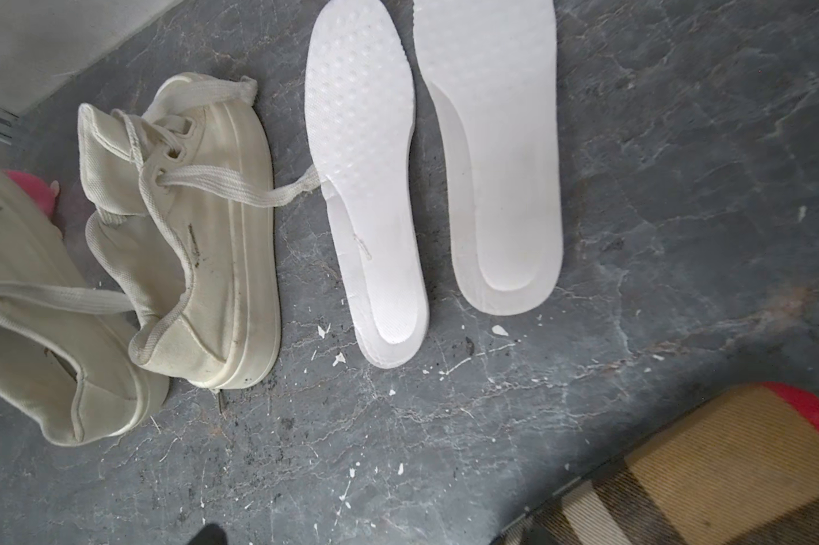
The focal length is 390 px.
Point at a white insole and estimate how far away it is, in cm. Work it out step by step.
Location: (484, 20)
Edges: (444, 146), (557, 142)
Span in pixels = sqrt((557 - 444)^2 + (146 - 142)^2) = 113 px
Actual span ≈ 6.6 cm
Depth = focal length * actual span / span in pixels = 390 * 6.6 / 113 = 22.8 cm
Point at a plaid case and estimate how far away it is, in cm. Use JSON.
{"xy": [699, 521], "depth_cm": 14.8}
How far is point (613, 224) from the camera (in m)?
0.202
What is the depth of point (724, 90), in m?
0.183
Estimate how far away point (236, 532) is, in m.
0.307
